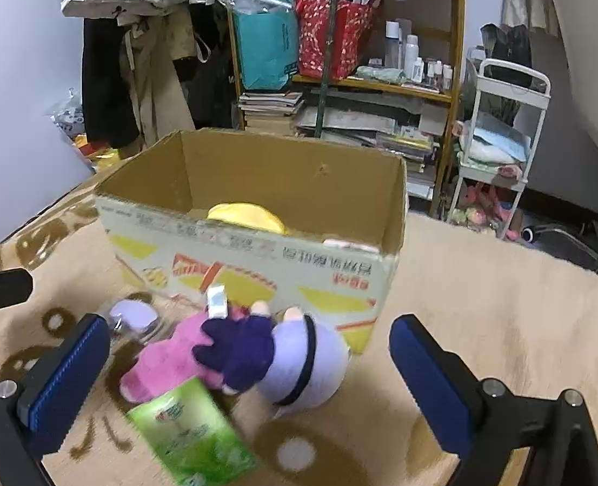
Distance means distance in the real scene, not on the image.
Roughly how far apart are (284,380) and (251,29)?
91.3 centimetres

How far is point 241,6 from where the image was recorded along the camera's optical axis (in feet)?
2.48

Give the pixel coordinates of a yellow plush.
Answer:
(246, 214)

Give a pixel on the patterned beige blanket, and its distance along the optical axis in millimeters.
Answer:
[522, 349], 259 millimeters

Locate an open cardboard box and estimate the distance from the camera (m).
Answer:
(263, 263), 0.223 m

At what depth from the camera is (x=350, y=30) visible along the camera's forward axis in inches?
30.69

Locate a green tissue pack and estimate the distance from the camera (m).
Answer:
(198, 435), 0.176 m

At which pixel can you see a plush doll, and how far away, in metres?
(295, 365), 0.205 metres

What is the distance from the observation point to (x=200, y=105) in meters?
1.12

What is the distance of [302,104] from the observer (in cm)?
101.0

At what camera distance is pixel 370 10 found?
2.522ft

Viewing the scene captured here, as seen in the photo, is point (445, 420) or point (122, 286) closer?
point (445, 420)

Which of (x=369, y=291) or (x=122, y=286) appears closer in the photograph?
(x=369, y=291)

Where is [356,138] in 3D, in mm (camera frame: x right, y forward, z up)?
(186, 1008, 326)

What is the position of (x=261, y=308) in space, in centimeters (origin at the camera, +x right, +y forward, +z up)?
(-2.4, 21.8, -4.4)

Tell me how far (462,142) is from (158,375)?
0.86 meters

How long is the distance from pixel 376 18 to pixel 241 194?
2.770ft

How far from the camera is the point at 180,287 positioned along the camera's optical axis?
0.28m

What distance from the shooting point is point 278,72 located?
896mm

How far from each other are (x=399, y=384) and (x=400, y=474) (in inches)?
2.99

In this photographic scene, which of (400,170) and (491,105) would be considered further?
(491,105)

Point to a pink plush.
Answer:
(165, 360)

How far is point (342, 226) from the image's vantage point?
36.0 cm
